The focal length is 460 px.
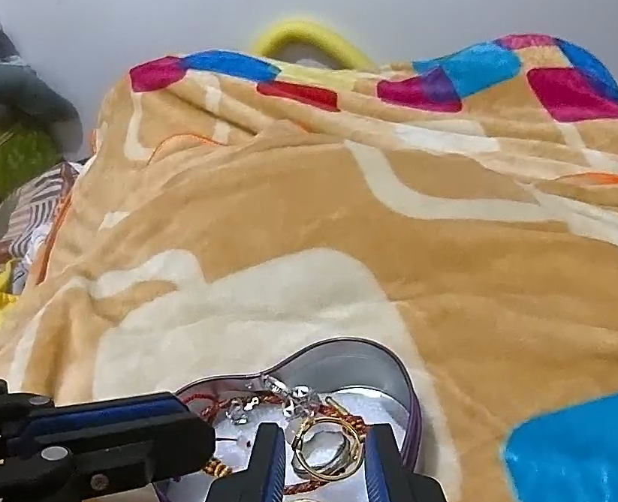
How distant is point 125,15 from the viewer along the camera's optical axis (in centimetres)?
129.8

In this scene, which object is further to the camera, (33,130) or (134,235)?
(33,130)

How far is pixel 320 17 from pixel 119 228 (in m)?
1.110

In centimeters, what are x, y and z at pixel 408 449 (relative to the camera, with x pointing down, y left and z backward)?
(6.1, -3.1, -13.1)

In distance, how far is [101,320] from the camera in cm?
26.6

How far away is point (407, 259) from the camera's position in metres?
0.240

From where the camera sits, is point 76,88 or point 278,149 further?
point 76,88

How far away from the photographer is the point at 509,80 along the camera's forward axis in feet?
1.751

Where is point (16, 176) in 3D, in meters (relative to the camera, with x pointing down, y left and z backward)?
(-0.310, 1.051, -1.434)

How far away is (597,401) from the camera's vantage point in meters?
0.149

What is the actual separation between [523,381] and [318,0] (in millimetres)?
1286

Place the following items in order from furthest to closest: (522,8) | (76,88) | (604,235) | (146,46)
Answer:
(76,88) → (146,46) → (522,8) → (604,235)

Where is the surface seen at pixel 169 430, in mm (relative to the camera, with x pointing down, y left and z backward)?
(48, 39, -116)

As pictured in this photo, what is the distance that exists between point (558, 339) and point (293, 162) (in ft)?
0.672

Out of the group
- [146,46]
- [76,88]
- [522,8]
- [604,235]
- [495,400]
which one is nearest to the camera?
[495,400]

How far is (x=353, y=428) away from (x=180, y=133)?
0.490m

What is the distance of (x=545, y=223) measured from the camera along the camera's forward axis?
0.248 metres

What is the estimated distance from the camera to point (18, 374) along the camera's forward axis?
0.777ft

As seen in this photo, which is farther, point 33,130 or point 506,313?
point 33,130

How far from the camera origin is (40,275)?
52.7cm

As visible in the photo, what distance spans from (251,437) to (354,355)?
5.0cm

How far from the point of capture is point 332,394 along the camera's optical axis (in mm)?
167

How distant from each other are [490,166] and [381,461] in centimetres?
38.8
